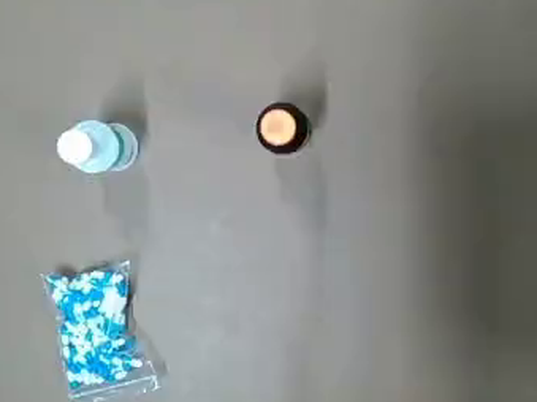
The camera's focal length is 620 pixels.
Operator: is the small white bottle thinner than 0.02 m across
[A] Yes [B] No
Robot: [B]
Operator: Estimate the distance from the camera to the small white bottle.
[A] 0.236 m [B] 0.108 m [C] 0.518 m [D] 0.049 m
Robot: [C]
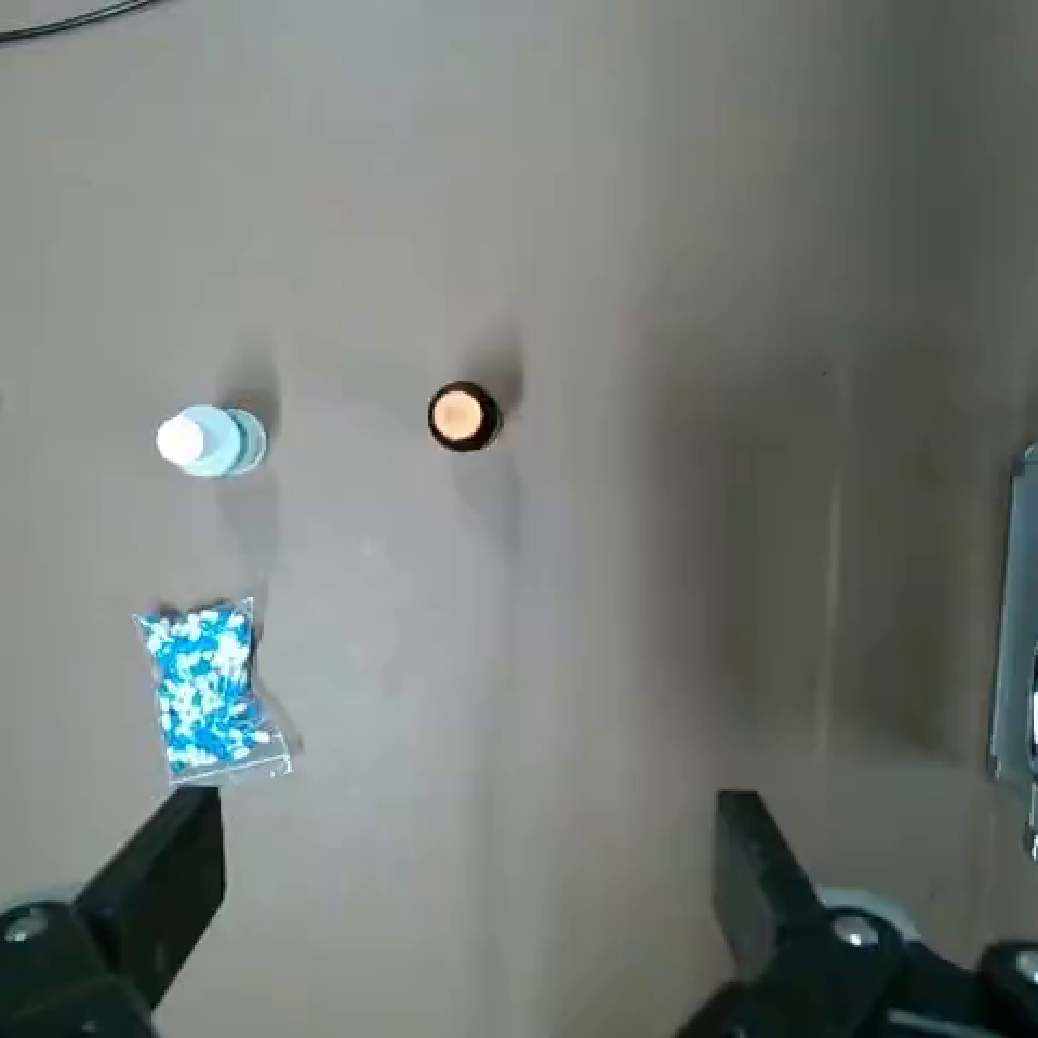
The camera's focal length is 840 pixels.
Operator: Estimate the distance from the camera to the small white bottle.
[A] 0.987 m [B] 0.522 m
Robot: [B]
